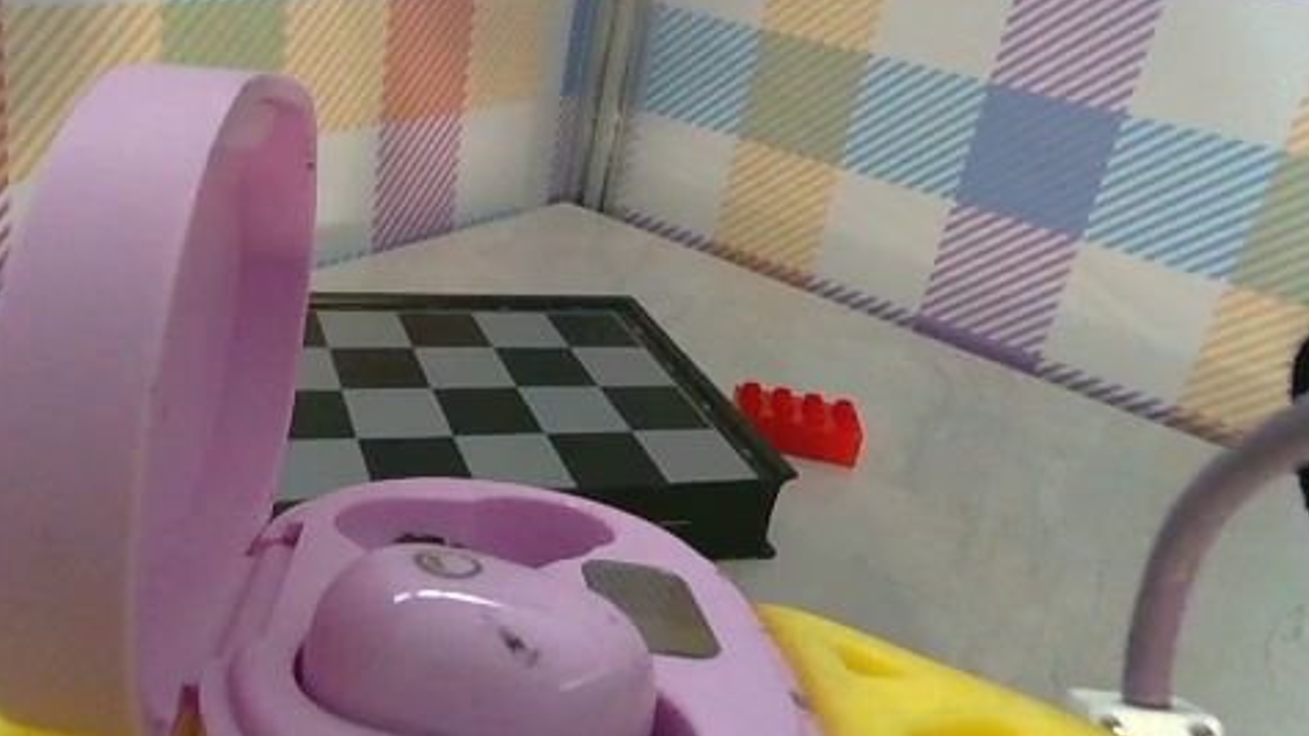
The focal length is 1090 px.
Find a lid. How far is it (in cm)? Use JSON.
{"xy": [150, 307], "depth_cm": 4.9}
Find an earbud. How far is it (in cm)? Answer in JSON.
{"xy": [439, 643], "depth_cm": 6.0}
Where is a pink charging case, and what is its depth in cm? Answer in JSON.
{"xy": [78, 505], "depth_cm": 5.0}
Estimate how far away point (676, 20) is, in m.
0.886
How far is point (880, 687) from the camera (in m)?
0.071
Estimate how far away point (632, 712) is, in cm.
6.2
